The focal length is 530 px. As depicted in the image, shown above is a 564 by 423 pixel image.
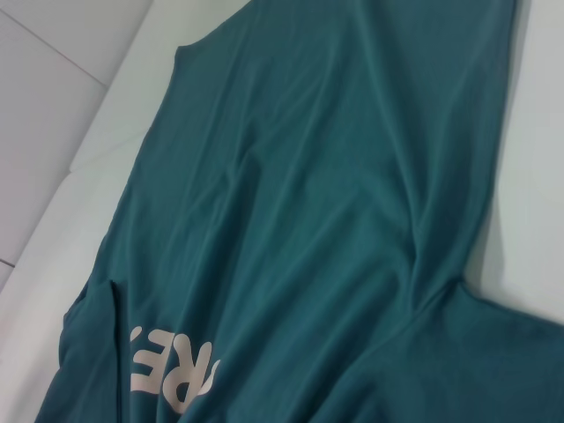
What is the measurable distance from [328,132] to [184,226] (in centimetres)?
17.2

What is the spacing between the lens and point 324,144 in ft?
1.311

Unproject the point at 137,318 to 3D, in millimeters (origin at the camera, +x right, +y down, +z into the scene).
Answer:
(-125, 88, 449)

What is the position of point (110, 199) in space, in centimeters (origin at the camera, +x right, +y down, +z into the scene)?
(-23.1, -1.9, 70.5)

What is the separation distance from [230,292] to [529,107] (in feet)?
0.750

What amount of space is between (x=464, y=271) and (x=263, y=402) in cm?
12.6

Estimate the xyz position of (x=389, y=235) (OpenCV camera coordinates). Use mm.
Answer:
(59, 13, 305)

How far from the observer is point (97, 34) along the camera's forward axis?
3.430 ft

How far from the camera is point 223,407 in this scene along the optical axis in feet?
1.025

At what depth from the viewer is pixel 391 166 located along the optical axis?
334 millimetres

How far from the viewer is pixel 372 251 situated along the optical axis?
30.8cm

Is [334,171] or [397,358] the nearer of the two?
[397,358]

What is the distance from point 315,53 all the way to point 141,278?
262 mm

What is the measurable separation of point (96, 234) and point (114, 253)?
0.364ft

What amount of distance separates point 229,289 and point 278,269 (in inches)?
2.01

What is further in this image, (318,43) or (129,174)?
(129,174)

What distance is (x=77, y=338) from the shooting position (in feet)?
1.690

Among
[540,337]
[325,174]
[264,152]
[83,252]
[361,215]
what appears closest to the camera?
[540,337]

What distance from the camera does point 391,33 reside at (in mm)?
411

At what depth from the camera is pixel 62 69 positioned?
3.246 feet

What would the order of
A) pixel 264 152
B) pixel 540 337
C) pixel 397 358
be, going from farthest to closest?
pixel 264 152
pixel 397 358
pixel 540 337

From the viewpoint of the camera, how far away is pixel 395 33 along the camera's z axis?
0.408 m

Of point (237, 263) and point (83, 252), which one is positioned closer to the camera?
point (237, 263)
